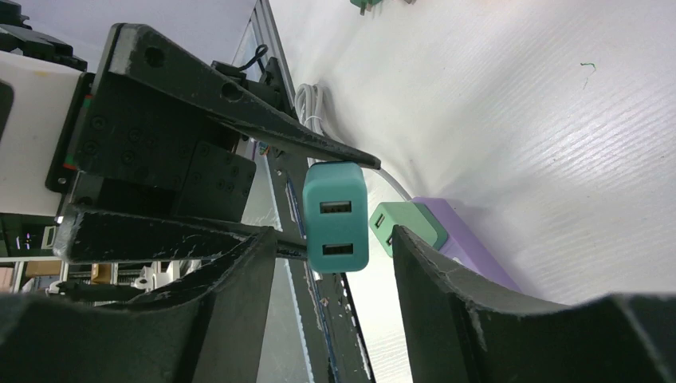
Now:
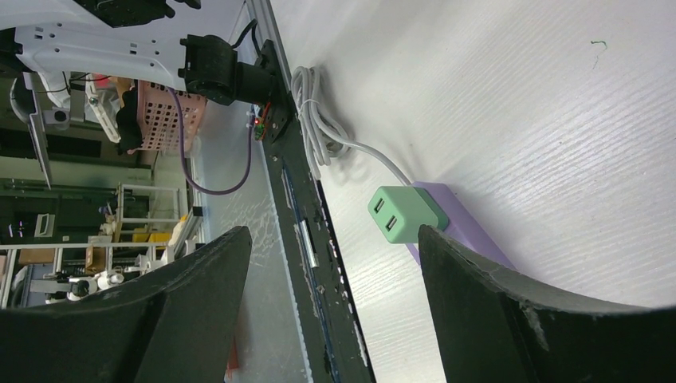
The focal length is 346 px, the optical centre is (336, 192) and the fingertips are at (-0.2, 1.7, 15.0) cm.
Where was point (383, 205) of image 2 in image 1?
[384, 221]
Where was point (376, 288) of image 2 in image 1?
[379, 301]
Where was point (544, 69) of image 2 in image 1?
[537, 88]
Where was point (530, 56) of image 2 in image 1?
[524, 76]
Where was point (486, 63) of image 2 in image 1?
[482, 82]
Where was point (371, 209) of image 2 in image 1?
[372, 224]
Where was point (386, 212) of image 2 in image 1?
[387, 228]
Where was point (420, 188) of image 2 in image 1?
[420, 203]
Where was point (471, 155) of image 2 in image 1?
[469, 171]
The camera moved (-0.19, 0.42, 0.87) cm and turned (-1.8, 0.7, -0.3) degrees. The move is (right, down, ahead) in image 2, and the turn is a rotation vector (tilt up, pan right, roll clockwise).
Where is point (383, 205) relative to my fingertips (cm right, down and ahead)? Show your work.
Match in image 1: (384, 221)
Lens distortion: small
With the camera's turn undone = (384, 221) rotated by (1.8, -0.7, 0.3) degrees = (379, 210)
Shift in y = 210 − 205 = 5 px, too small to triangulate
Depth ≈ 25.0 cm
Right of the camera = (x − centre x) × depth ÷ focal length = (383 − 336) × 25.0 ÷ 346 = 3.4 cm
Down from the camera = (y − centre y) × depth ÷ focal length = (205 − 192) × 25.0 ÷ 346 = 0.9 cm
Offset = (right, down, depth) − fingertips = (3.4, 0.9, 25.0) − (-0.2, 1.7, 15.0) = (3.6, -0.8, 10.0) cm
Would closing now pinch that exact spot? no
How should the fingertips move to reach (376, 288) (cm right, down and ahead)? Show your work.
Match in image 1: (379, 301)
Lens distortion: small
With the camera's turn undone = (379, 301) rotated by (1.8, -0.7, 0.3) degrees = (374, 289)
Shift in x = 374 − 376 = -2 px, too small to triangulate
Depth ≈ 36.0 cm
Right of the camera = (x − centre x) × depth ÷ focal length = (376 − 336) × 36.0 ÷ 346 = 4.2 cm
Down from the camera = (y − centre y) × depth ÷ focal length = (288 − 192) × 36.0 ÷ 346 = 10.0 cm
Offset = (right, down, depth) − fingertips = (4.2, 10.0, 36.0) − (-0.2, 1.7, 15.0) = (4.4, 8.3, 21.0) cm
Would closing now pinch that exact spot? no
